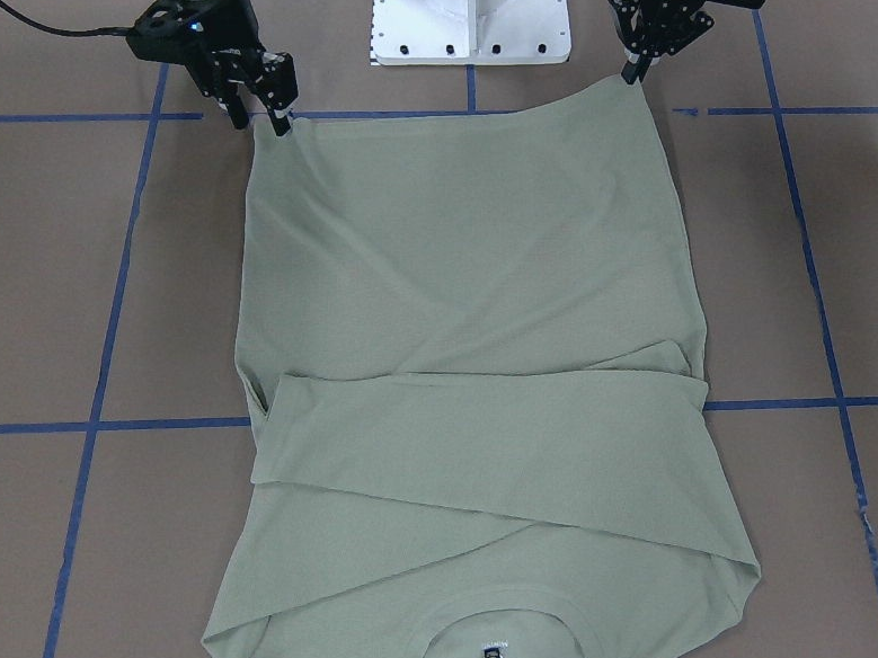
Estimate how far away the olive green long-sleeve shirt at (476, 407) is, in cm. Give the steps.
Endpoints: (251, 407), (702, 407)
True size ≈ 47.0 cm
Size in the image = 702 - 251 = 451 px
Focal length ≈ 780 px
Depth = focal length * true size / size in the image = 780 * 47.0 / 451 = 81.3 cm
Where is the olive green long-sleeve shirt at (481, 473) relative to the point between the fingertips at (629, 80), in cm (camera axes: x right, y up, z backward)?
-16.4, -43.3, 9.7
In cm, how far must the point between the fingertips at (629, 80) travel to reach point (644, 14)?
8.8
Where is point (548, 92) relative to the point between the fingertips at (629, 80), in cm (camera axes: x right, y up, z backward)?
-9.1, 1.9, -11.9
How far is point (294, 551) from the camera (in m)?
0.757
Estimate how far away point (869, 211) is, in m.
0.967
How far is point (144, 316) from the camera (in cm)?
86.2
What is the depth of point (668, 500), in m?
0.798
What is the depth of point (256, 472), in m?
0.779
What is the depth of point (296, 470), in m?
0.771
